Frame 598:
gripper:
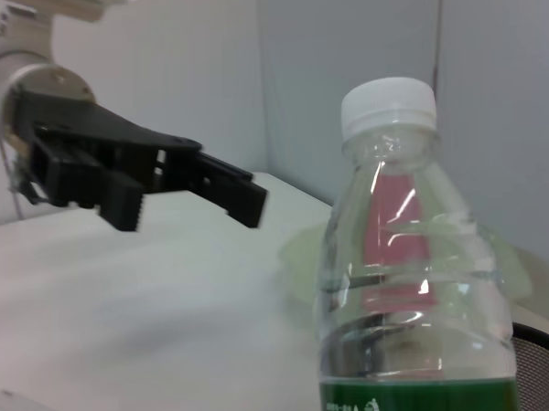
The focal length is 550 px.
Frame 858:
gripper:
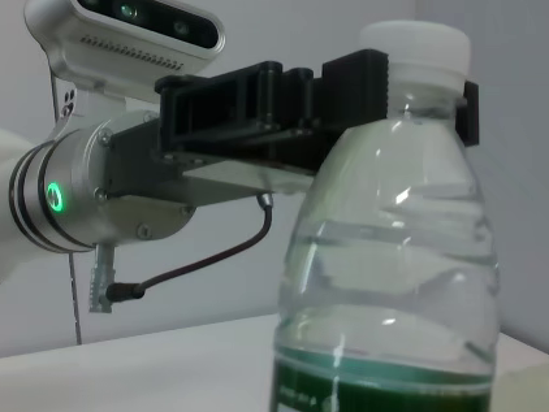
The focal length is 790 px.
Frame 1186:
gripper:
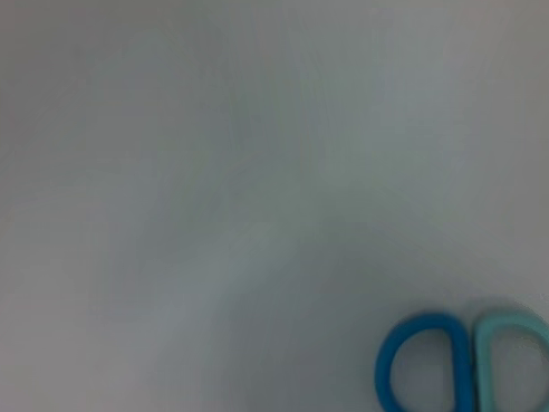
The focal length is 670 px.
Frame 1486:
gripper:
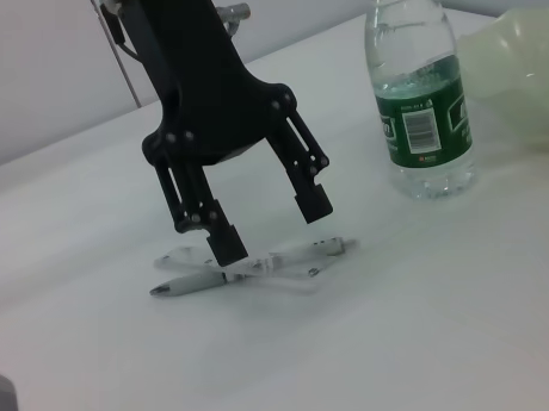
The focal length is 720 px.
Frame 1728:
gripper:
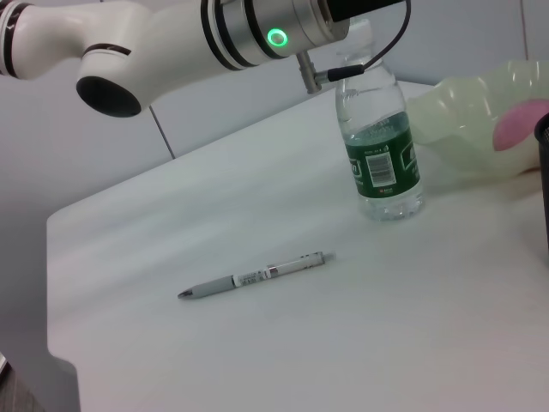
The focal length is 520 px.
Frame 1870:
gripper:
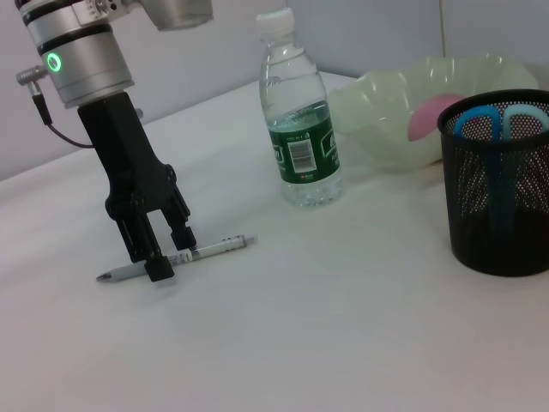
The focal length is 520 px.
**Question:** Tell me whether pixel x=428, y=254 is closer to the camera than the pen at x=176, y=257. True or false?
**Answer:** True

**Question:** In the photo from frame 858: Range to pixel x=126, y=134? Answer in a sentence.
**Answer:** Pixel x=126, y=134 lies at roughly 30.8 cm from the camera.

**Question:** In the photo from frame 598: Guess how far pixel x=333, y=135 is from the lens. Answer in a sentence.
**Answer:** From where the picture was taken, pixel x=333, y=135 is about 76.3 cm away.

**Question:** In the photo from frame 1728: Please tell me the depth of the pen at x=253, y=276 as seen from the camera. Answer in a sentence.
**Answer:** The camera's distance to the pen at x=253, y=276 comes out to 46.6 cm.

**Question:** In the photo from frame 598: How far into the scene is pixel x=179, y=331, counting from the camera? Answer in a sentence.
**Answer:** The depth of pixel x=179, y=331 is 50.5 cm.

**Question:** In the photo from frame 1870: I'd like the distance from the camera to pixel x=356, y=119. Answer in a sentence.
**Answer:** The camera depth at pixel x=356, y=119 is 61.3 cm.

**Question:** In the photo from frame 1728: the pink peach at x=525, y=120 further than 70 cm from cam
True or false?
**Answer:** False

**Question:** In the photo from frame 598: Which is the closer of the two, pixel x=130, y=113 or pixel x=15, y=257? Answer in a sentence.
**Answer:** Of pixel x=130, y=113 and pixel x=15, y=257, the shallower in depth is pixel x=15, y=257.

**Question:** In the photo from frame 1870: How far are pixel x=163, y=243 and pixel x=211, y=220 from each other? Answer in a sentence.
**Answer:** The distance separating pixel x=163, y=243 and pixel x=211, y=220 is roughly 5.4 cm.

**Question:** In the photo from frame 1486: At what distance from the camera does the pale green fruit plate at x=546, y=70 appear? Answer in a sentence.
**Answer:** The pale green fruit plate at x=546, y=70 lies at roughly 61.4 cm from the camera.

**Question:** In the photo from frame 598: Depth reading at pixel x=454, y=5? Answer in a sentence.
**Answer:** The z-distance from the camera to pixel x=454, y=5 is 52.9 cm.

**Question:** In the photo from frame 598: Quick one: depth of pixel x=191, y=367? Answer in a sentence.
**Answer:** The depth of pixel x=191, y=367 is 45.6 cm.

